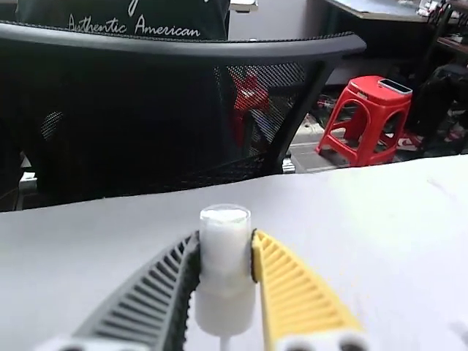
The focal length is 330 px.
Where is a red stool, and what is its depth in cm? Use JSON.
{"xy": [373, 118], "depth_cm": 154.1}
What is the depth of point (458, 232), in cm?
42.5
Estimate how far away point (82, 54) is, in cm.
37.1
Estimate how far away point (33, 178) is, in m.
0.577
